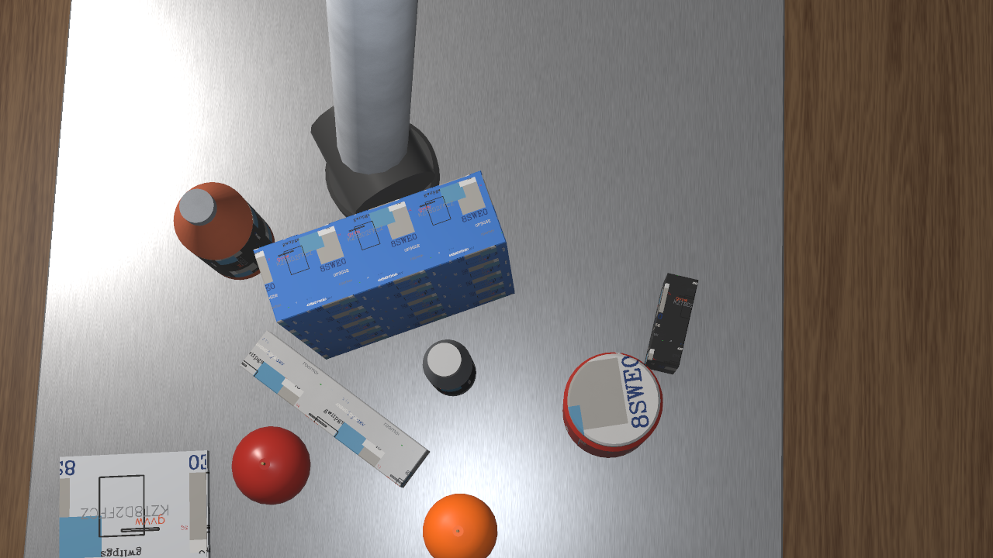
**Question:** The box @ [671, 323] is how far from the camera?
**Answer:** approximately 4.5 ft

**Question:** Does the camera see the point at [790, 87] from a shorter distance than the point at [223, 235]?
**Answer:** no

**Question:** does the camera sit more than 3 ft from the bottle @ [222, 229]
**Answer:** yes

